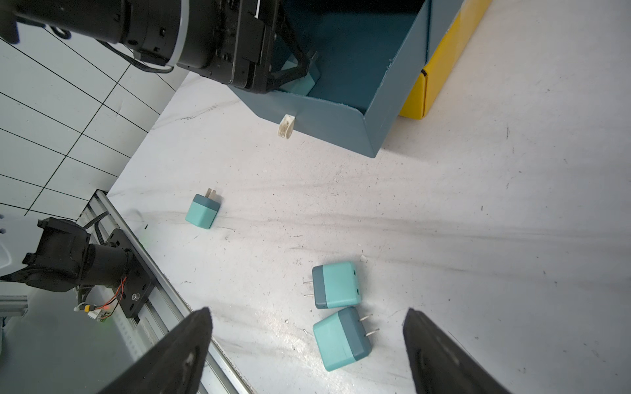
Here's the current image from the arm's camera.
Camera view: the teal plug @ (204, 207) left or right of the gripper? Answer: left
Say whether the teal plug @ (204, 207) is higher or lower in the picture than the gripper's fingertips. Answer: higher
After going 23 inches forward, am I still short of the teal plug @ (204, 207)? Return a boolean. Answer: false
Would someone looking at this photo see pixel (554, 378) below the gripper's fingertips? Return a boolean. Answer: true
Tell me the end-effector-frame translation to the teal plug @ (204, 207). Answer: 6.7 inches left, 3.4 inches down and 9.9 inches forward
